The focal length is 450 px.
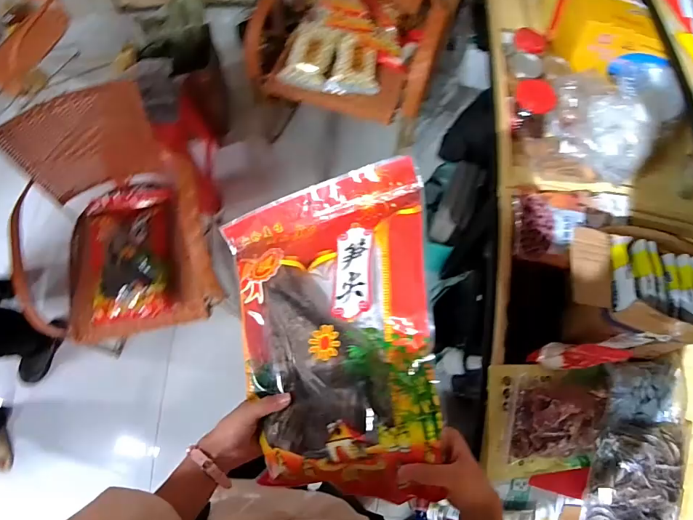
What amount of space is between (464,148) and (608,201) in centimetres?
83.0

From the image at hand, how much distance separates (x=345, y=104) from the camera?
1.415m

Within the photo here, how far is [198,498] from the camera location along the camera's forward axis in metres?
0.429

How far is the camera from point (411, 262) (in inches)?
17.58

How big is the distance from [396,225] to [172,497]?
1.284 ft

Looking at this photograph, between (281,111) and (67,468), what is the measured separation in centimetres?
166.6

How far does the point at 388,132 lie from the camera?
1.779 m

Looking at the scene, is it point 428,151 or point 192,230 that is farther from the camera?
point 428,151

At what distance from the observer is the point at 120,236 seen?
106.4 centimetres

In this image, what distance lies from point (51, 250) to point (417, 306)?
5.307ft

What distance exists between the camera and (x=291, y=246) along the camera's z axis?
1.748ft

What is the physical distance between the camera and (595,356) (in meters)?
0.720

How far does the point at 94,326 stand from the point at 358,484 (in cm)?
93.8

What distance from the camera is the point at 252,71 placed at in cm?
131.5

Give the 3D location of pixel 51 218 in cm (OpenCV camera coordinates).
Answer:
(-115.3, -19.0, 147.4)

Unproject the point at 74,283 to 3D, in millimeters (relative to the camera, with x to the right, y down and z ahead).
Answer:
(-761, 50, 1082)

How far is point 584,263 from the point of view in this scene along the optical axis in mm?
695

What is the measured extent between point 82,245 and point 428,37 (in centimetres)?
113.4

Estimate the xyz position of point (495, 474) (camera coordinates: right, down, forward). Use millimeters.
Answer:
(298, 415, 768)
